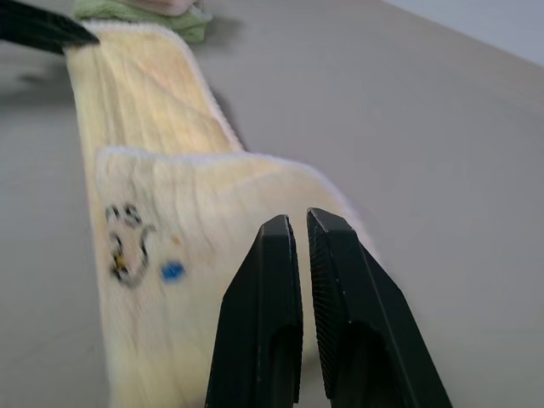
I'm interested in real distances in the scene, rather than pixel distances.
Between point (286, 315) and point (172, 194), what's the distance? No need to be exact.
=> Approximately 6 inches.
From the camera, how far is point (232, 201)? No need to be exact.
=> Approximately 8 inches.
Give me the depth of point (116, 223). No need to be exact.
=> Approximately 7 inches.
Roughly how much farther back than point (294, 286) is point (172, 194)? No need to be exact.
=> Approximately 5 inches.
Estimate the distance that separates point (144, 178) and point (294, 286). No need to be exact.
=> Approximately 6 inches.
How distant is point (232, 201) from point (328, 364)? No need to be exact.
=> Approximately 5 inches.
camera to point (328, 364) distance pls
No need to be exact.
=> Approximately 3 inches.
how far away is point (144, 178) from the camera in this shot
No need to be exact.
=> Approximately 8 inches.
